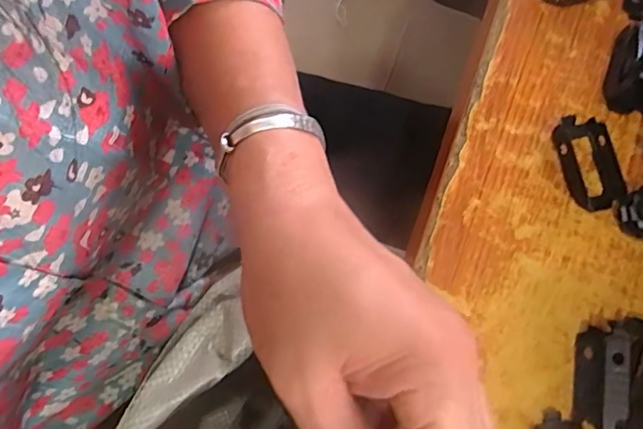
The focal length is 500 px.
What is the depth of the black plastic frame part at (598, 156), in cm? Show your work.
Endpoints: (572, 115), (604, 210)
True span ≈ 5.2 cm
Span in the image = sqrt((604 - 572)^2 + (210 - 115)^2) = 100 px
Depth = focal length * true span / span in the image = 500 * 5.2 / 100 = 26.0 cm
